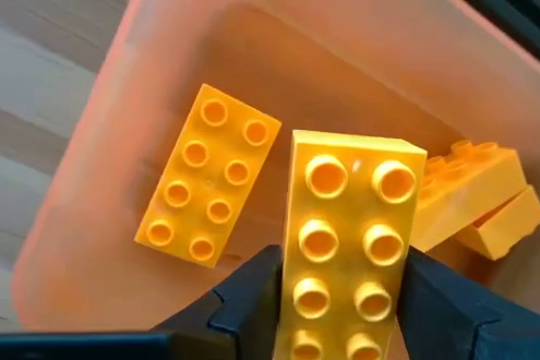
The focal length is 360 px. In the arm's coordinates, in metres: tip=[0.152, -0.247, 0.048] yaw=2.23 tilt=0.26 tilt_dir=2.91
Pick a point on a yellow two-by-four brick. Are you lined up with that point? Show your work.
Yellow two-by-four brick: pixel (350, 234)
Where the gripper would land: (337, 256)
Gap right in the image ≈ -0.004 m
Gap up in the image ≈ 0.013 m
Image right, in the arm's axes = (cos(yaw), sin(yaw)) = (cos(2.23), sin(2.23)) = (-0.612, 0.790)
Image up, in the arm's axes = (-sin(yaw), cos(yaw)) = (-0.790, -0.612)
Move = gap right * image right + gap up * image up = -0.004 * (-0.612, 0.790) + 0.013 * (-0.790, -0.612) = (-0.008, -0.011) m
New position = tip + move = (0.152, -0.247) + (-0.008, -0.011) = (0.144, -0.258) m
Distance to move = sqrt((-0.008)^2 + (-0.011)^2) = 0.014 m
Lined up (within 0.02 m)? 0.014 < 0.02, so yes
